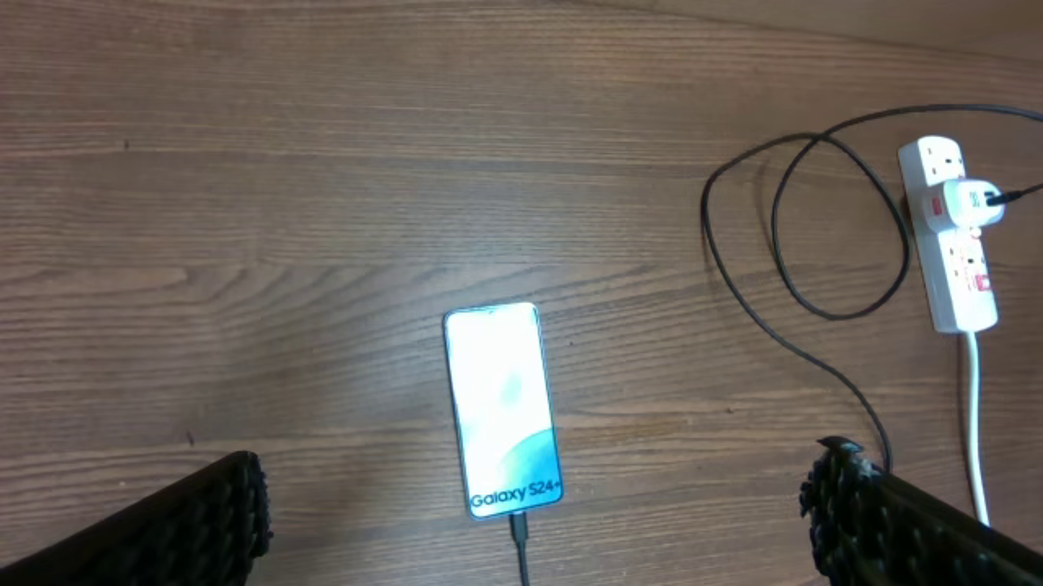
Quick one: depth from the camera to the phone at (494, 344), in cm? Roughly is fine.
42

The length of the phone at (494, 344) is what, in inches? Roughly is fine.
6

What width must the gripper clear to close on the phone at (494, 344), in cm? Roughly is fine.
7

